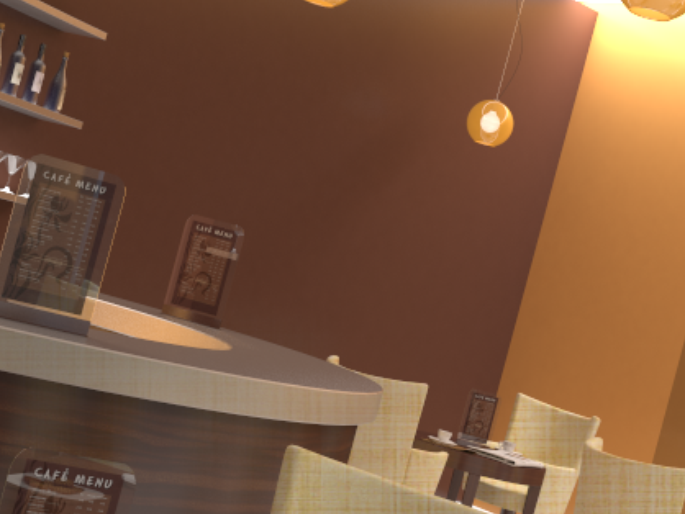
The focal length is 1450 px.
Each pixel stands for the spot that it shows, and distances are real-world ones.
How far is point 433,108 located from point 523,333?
184 cm

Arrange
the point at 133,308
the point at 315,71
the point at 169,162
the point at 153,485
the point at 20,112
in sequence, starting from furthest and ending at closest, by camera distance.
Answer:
the point at 315,71
the point at 169,162
the point at 20,112
the point at 133,308
the point at 153,485

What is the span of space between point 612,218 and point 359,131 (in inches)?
78.0

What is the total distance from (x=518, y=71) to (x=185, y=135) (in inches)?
114

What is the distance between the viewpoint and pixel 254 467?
3938 mm

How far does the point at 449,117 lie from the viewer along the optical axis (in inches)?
384

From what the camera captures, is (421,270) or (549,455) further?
(421,270)

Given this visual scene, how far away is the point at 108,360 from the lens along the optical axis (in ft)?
11.5

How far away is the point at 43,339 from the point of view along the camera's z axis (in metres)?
3.45

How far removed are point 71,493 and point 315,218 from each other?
6.75m

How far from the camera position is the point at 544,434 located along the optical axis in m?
9.22

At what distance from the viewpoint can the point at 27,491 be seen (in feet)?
7.77

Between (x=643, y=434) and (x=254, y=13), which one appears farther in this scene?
(x=643, y=434)

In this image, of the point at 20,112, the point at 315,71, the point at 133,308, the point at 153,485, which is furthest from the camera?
the point at 315,71

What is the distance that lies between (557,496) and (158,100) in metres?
3.31

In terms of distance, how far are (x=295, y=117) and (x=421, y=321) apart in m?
1.85

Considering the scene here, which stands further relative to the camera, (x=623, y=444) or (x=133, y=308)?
(x=623, y=444)

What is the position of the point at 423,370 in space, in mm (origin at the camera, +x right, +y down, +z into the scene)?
(560, 784, 9977)

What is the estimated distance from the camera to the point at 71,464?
239 centimetres

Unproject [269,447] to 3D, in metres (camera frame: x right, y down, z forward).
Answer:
(-0.20, 0.52, 3.98)

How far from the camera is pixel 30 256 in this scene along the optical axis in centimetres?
367

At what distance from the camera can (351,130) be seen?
9199 mm

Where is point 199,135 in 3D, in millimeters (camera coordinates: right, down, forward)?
(-797, -683, 8286)
